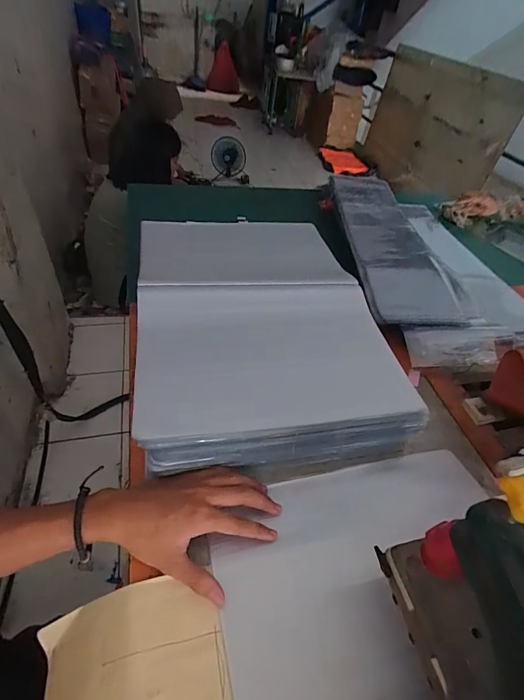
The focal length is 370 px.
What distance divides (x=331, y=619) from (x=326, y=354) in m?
0.281

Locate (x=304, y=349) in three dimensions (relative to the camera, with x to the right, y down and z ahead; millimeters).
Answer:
(56, 0, 483)

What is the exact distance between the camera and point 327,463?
46.5cm

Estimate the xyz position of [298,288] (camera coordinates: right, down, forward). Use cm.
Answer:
(5.3, -8.9, 53.6)

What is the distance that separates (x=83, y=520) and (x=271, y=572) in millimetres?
188

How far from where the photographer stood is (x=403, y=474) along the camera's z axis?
45.3 cm

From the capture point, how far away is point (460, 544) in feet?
0.876

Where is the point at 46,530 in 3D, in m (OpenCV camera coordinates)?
(-0.200, 0.167, 0.344)

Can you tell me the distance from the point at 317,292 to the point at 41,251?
120.8 centimetres

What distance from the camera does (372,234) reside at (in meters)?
0.747

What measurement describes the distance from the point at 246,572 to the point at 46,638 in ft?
0.650

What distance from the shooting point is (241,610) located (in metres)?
0.340

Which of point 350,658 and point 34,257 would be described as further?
point 34,257

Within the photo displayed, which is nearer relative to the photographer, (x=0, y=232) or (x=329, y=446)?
(x=329, y=446)

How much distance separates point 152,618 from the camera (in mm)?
326

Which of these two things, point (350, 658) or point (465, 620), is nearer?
point (465, 620)

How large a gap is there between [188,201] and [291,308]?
813 millimetres

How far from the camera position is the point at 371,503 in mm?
424

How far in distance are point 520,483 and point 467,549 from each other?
0.071 metres

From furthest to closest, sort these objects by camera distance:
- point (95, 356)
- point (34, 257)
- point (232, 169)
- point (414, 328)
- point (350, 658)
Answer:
1. point (232, 169)
2. point (95, 356)
3. point (34, 257)
4. point (414, 328)
5. point (350, 658)

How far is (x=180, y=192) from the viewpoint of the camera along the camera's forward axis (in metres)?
1.153

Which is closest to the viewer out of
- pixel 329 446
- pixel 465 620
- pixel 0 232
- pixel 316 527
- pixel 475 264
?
pixel 465 620

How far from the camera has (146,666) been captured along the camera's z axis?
0.305 metres
